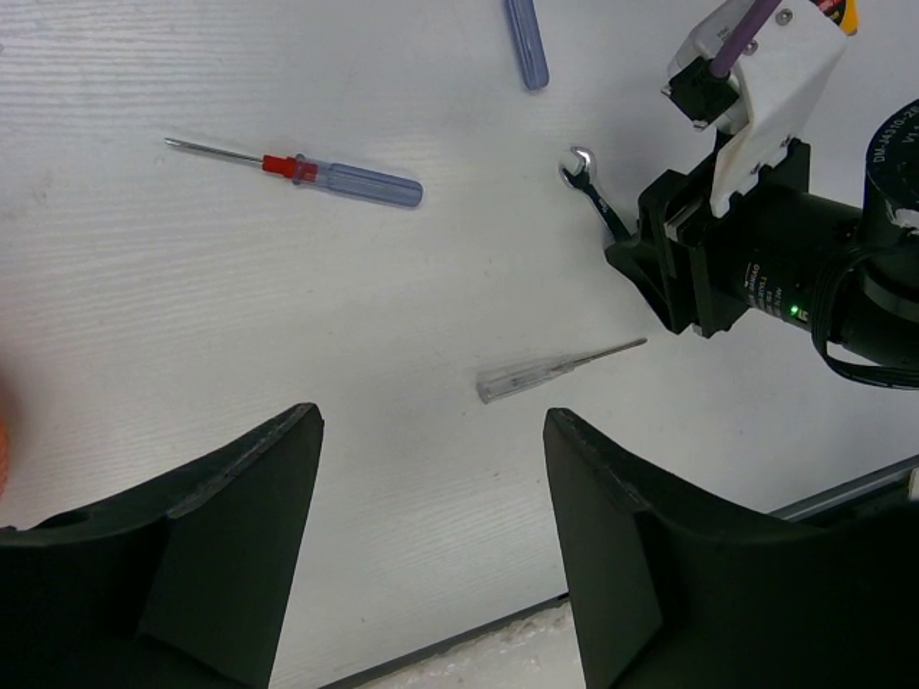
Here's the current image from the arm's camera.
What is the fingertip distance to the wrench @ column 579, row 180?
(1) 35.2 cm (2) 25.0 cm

2

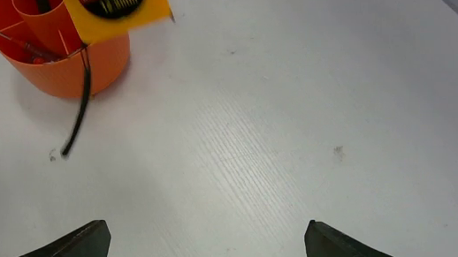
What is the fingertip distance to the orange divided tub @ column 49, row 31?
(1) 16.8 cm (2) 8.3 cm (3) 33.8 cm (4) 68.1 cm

3

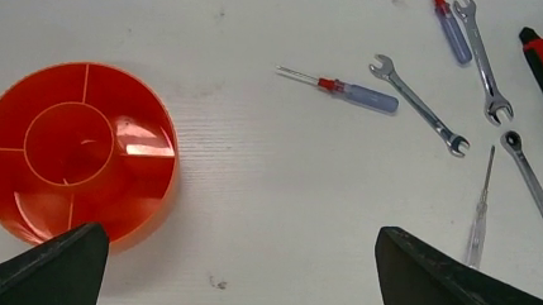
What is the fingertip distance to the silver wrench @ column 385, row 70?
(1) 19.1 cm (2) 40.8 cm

2

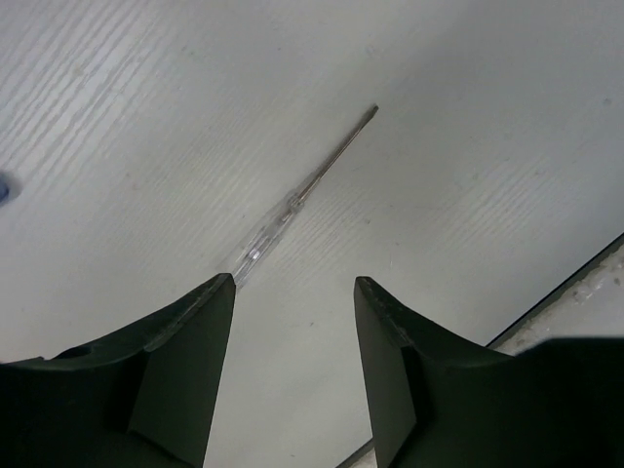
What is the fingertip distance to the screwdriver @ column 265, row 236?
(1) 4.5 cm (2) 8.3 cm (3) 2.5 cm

2

